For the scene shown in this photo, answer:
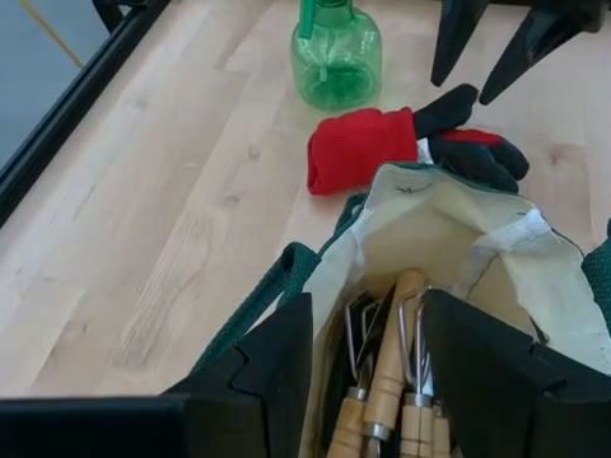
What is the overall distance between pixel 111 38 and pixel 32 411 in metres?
0.547

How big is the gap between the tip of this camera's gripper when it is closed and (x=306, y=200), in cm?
24.8

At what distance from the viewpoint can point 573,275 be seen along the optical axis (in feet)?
0.500

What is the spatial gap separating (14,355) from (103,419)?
34.9 cm

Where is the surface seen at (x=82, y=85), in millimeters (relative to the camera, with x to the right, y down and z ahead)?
(-237, -153, 450)

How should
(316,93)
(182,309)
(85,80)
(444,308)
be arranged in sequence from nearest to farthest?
(444,308)
(182,309)
(316,93)
(85,80)

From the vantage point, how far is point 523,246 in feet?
0.532

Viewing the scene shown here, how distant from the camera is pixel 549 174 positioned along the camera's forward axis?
0.334 m

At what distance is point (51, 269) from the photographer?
35.0 centimetres

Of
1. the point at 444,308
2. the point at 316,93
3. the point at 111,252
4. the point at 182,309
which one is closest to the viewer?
the point at 444,308

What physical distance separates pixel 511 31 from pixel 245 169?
1.068ft

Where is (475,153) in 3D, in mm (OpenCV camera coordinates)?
(122, -54, 290)

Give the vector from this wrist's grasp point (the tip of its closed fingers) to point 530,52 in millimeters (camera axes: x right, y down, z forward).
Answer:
(118, -125, 129)

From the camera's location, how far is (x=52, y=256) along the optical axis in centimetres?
35.6

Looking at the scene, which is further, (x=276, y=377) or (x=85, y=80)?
(x=85, y=80)

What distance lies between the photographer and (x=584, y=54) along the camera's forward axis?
0.403 m

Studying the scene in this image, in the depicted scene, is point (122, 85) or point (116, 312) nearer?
point (116, 312)

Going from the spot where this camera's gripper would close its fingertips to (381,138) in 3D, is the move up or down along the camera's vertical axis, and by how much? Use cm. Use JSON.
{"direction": "up", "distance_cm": 8.8}

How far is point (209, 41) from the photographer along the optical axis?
488 mm

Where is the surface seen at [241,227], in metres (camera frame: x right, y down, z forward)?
(-0.053, -0.002, 0.347)

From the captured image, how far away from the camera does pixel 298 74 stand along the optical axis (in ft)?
1.295

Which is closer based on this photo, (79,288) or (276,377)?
(276,377)

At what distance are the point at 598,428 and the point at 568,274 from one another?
5.05 inches

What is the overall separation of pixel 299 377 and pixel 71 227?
35.3cm

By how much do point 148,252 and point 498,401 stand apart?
1.056 ft

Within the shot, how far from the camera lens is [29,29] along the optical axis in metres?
2.201

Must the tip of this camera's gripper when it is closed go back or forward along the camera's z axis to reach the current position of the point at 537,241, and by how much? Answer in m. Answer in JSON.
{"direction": "forward", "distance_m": 0.051}
